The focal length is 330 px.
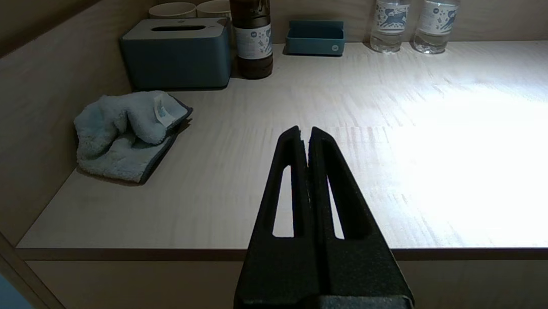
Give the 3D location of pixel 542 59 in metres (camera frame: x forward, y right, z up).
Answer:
(0.620, 0.514, 0.182)

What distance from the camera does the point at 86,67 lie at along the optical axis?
427 mm

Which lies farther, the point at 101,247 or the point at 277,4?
the point at 277,4

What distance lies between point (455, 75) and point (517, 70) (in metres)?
0.118

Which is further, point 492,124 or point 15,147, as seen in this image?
point 492,124

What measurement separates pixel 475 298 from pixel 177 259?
0.318 metres

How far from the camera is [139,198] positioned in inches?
14.26

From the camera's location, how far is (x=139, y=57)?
51.5 cm

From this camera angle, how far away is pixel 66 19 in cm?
38.9

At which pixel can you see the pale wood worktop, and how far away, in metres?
[265,116], 0.485 metres

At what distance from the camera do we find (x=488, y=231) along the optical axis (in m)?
0.316

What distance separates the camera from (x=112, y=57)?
49.2 cm

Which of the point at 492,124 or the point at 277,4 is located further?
the point at 277,4

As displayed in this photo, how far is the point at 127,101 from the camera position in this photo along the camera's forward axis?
15.91 inches

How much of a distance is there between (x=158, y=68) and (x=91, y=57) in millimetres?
108

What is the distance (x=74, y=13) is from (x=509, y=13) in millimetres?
781

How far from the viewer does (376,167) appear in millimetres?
391

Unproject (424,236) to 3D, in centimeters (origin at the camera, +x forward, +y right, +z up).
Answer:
(31.3, 14.5, -7.8)
